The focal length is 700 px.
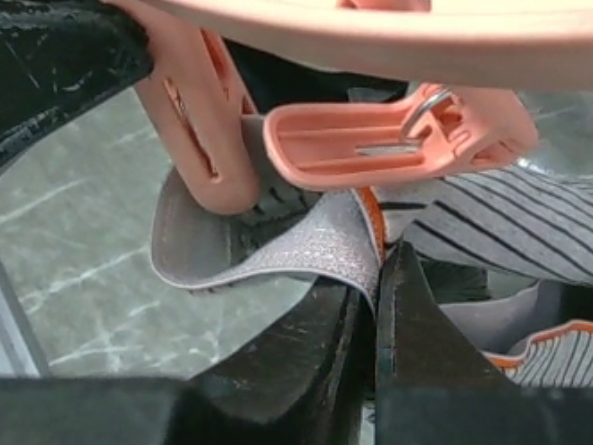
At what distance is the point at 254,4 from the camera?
84mm

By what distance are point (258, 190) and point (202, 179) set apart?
0.039ft

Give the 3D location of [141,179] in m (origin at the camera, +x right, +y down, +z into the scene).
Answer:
(-0.120, -0.035, 0.580)

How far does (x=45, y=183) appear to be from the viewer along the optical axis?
623mm

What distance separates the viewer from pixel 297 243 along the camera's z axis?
0.130 m

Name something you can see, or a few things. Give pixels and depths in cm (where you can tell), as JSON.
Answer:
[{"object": "pink clip", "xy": [390, 143], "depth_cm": 12.0}, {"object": "ring", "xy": [568, 13]}]

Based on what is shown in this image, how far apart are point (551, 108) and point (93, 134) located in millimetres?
375

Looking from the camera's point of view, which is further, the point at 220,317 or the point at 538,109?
the point at 220,317

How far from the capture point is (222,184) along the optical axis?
5.77 inches

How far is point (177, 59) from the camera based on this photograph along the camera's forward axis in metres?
0.126

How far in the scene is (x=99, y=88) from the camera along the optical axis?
12.5 cm

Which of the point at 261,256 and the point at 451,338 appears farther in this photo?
the point at 261,256

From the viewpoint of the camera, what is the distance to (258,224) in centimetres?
16.0

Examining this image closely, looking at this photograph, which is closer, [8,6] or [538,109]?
[8,6]

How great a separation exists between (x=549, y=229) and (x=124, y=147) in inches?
18.48

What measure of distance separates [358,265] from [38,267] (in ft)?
1.743

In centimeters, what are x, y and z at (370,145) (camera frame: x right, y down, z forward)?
(1.3, -1.3, 11.9)

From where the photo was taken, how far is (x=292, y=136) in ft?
0.374
